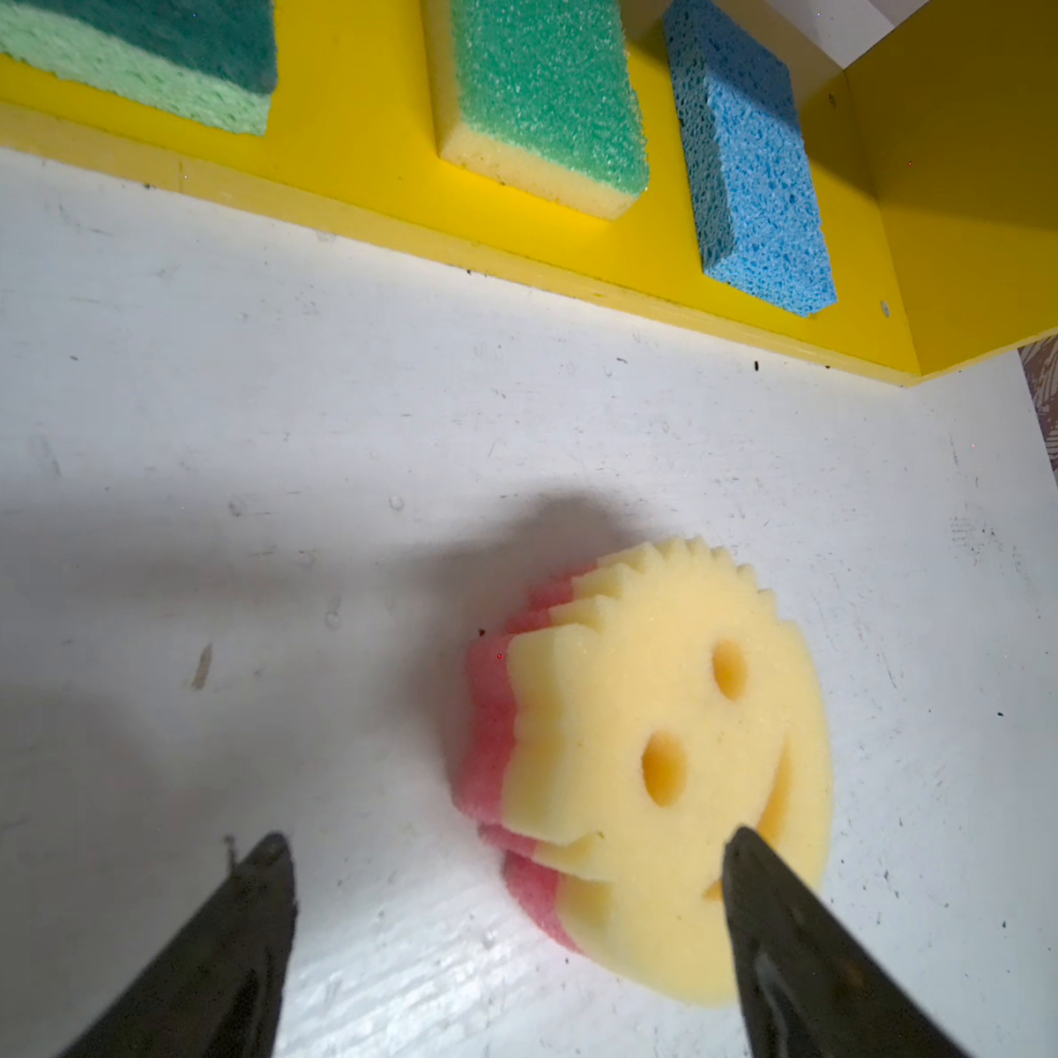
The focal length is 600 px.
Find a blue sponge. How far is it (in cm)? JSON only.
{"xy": [748, 163], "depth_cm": 24.6}
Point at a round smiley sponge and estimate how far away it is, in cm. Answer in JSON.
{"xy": [647, 692], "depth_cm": 14.3}
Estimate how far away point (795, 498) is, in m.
0.267
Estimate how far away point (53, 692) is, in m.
0.108
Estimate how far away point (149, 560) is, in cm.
12.1
